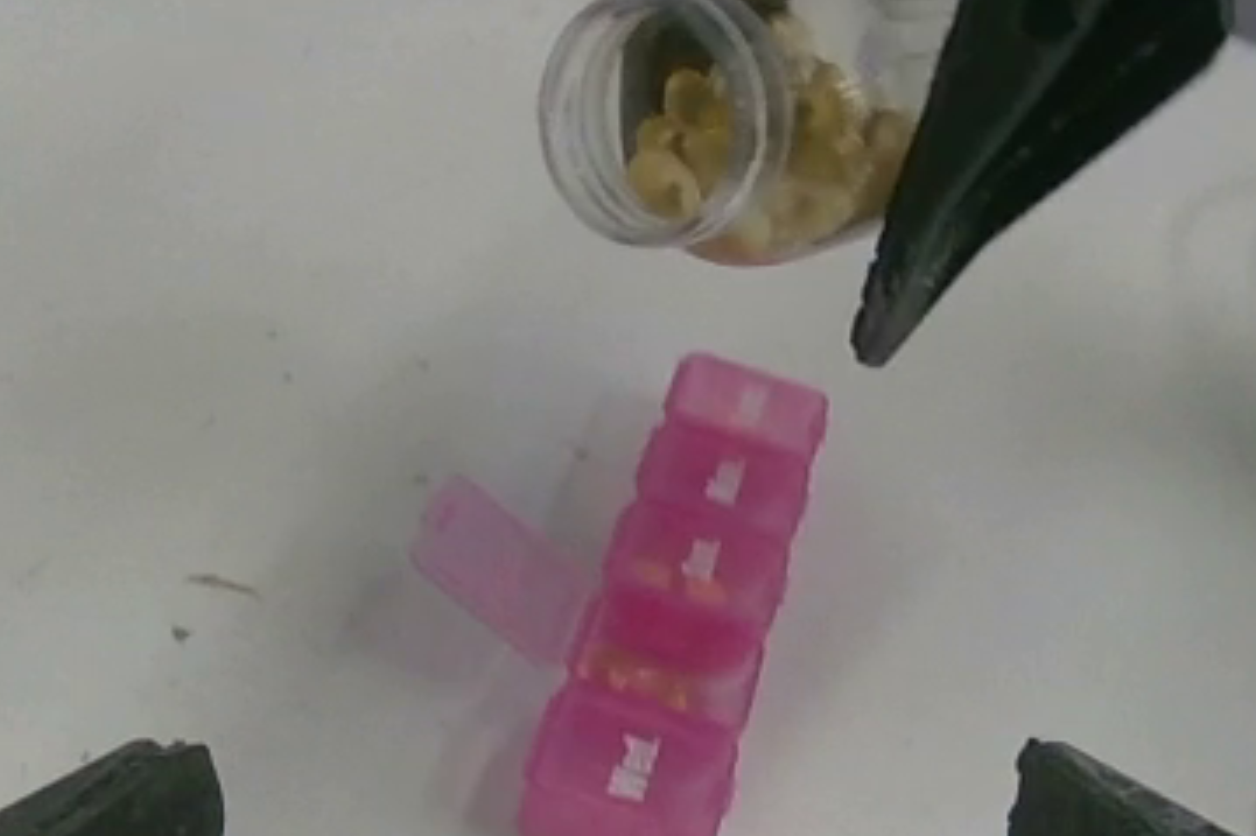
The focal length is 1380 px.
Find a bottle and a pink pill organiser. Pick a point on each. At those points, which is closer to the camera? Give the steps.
Bottle: pixel (729, 103), depth ≈ 19.0 cm
Pink pill organiser: pixel (652, 645), depth ≈ 29.3 cm
Compare the depths: 19.0 < 29.3
Closer: bottle
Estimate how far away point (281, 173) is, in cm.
40.6
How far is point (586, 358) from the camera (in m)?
0.377
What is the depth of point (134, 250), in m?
0.373
